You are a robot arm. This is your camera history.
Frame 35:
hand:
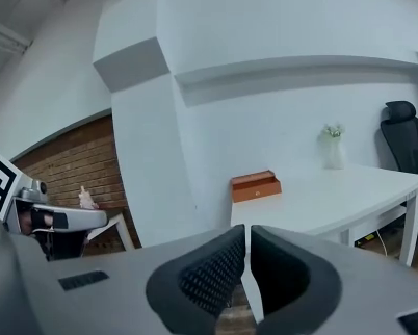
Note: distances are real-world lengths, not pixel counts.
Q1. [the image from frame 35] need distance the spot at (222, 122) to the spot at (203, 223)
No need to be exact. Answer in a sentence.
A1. As the crow flies, the spot at (222, 122) to the spot at (203, 223) is 68 cm.

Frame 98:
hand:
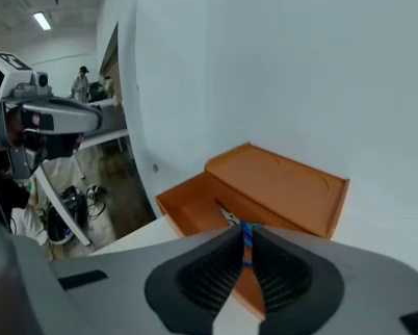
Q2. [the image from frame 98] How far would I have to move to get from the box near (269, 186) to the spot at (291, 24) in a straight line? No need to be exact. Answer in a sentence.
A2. The straight-line distance between the box near (269, 186) and the spot at (291, 24) is 34 cm.

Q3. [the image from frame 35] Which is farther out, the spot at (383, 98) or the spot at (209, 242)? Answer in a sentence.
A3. Out of the spot at (383, 98) and the spot at (209, 242), the one further from the camera is the spot at (383, 98).

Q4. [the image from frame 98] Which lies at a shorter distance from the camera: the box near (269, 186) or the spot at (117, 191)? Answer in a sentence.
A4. Looking at the box near (269, 186) and the spot at (117, 191), what sits nearer the lens is the box near (269, 186).

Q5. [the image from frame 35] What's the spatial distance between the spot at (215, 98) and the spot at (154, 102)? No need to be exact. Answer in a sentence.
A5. The segment joining the spot at (215, 98) and the spot at (154, 102) has a length of 41 cm.

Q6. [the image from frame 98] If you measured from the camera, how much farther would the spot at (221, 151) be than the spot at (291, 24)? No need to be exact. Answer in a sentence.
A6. Subtracting the depth of the spot at (291, 24) from that of the spot at (221, 151) gives 33 cm.

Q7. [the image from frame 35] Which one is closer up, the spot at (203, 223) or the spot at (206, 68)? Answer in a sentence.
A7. Depth-wise, of the spot at (203, 223) and the spot at (206, 68), the nearer is the spot at (206, 68).

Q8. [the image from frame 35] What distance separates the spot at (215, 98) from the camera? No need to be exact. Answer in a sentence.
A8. The picture puts the spot at (215, 98) at a depth of 103 cm.

